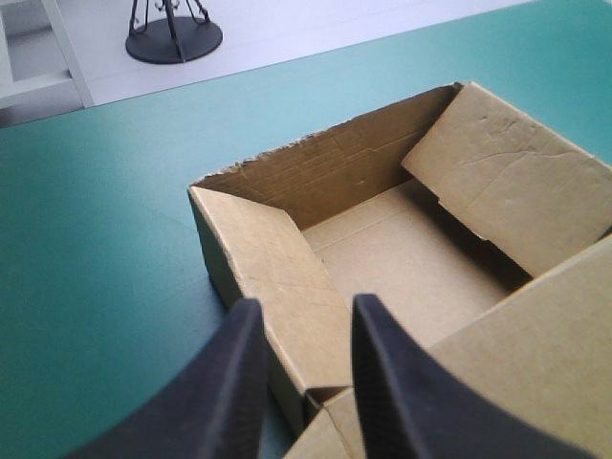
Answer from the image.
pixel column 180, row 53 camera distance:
253.0 centimetres
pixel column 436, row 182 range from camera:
44.2 centimetres
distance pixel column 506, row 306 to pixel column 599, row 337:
5.1 centimetres
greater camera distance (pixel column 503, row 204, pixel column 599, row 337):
Pixel column 503, row 204
